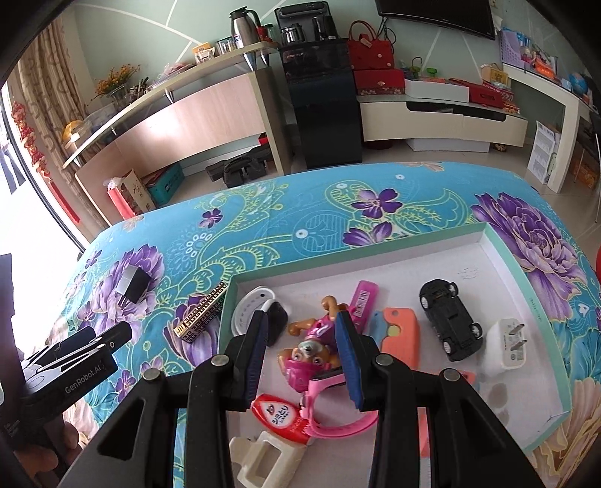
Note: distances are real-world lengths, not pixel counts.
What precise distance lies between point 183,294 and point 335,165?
1140mm

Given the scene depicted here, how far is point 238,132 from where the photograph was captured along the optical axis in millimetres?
1214

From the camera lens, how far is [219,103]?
41.37 inches

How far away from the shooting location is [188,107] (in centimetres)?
104.1

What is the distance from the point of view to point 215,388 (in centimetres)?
6.1

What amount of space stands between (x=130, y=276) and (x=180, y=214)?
0.512 feet

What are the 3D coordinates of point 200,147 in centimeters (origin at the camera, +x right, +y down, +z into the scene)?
(-64.1, -71.6, 127.0)

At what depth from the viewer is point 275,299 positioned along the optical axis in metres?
0.193

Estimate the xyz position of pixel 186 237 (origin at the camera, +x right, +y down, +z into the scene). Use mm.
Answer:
(-175, -32, 327)

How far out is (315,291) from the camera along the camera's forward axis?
0.224 metres

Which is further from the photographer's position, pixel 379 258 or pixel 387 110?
pixel 387 110

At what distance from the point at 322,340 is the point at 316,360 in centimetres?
1.6

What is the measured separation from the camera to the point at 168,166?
142.0cm

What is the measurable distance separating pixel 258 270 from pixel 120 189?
4.509 feet

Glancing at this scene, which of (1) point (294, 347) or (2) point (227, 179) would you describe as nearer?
(1) point (294, 347)

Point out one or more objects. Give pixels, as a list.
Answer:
- tray (526, 285)

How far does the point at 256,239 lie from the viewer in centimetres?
28.9

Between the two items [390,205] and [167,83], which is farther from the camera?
[167,83]
